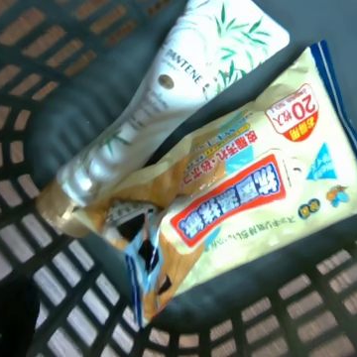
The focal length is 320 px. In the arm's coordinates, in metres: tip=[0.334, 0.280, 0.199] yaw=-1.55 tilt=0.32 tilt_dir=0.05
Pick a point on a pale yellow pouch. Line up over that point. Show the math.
Pale yellow pouch: at (250, 188)
Spot straight below the gripper: (202, 200)
Gap right in the image: about 0.035 m
Gap up in the image: about 0.006 m
Image right, in the arm's axes = (cos(yaw), sin(yaw)) = (cos(-1.55), sin(-1.55)) = (0.021, -1.000)
Image up, in the arm's axes = (-sin(yaw), cos(yaw)) = (1.000, 0.021)
Move = gap right * image right + gap up * image up = 0.035 * (0.021, -1.000) + 0.006 * (1.000, 0.021) = (0.007, -0.035) m
Goal = tip + move = (0.334, 0.280) + (0.007, -0.035) = (0.341, 0.245) m
Distance to move = sqrt(0.007^2 + (-0.035)^2) = 0.036 m
Lined up to begin with (within 0.02 m)? 0.036 >= 0.02, so no
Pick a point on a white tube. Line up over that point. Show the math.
White tube: at (171, 89)
Spot straight below the gripper: (202, 200)
Gap right in the image: about -0.021 m
Gap up in the image: about 0.075 m
Image right, in the arm's axes = (cos(yaw), sin(yaw)) = (cos(-1.55), sin(-1.55)) = (0.021, -1.000)
Image up, in the arm's axes = (-sin(yaw), cos(yaw)) = (1.000, 0.021)
Move = gap right * image right + gap up * image up = -0.021 * (0.021, -1.000) + 0.075 * (1.000, 0.021) = (0.075, 0.023) m
Goal = tip + move = (0.334, 0.280) + (0.075, 0.023) = (0.409, 0.303) m
Distance to move = sqrt(0.075^2 + 0.023^2) = 0.078 m
Lined up to begin with (within 0.02 m)? 0.078 >= 0.02, so no
